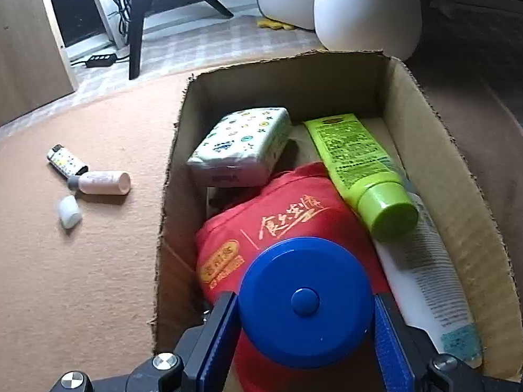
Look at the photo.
Exchanging the white cap at pixel (69,210) with the blue disc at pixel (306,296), does the blue disc travel toward the image's left or right side? Left.
Should the photographer's focus distance for the blue disc be set farther or nearer compared with that for the white cap at pixel (69,210)? Nearer.
Cropping slivers off the image's lower edge, which object is lost sooner, the blue disc or the white cap at pixel (69,210)? The blue disc.
If you cropped inward from the right edge of this photo, which would be cut off first, the blue disc or the white cap at pixel (69,210)? The blue disc.
Would the camera flash's light be weaker by the time it reached the blue disc than at the white cap at pixel (69,210)? No.
